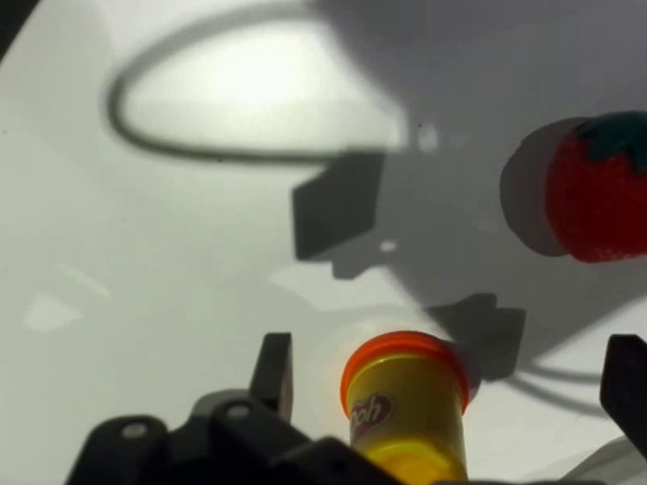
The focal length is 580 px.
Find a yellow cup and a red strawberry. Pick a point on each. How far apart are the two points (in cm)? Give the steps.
Yellow cup: pixel (403, 378), depth ≈ 21.2 cm
Red strawberry: pixel (632, 181), depth ≈ 15.8 cm
Offset across the image ≈ 8.4 cm
Depth offset = 21.2 - 15.8 = 5.4 cm
Total distance = √(offset across the image² + depth offset²) = √(8.4² + 5.4²) = 10.0 cm
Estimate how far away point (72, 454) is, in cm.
26.7
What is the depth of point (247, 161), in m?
0.203
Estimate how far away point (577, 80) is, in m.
0.185
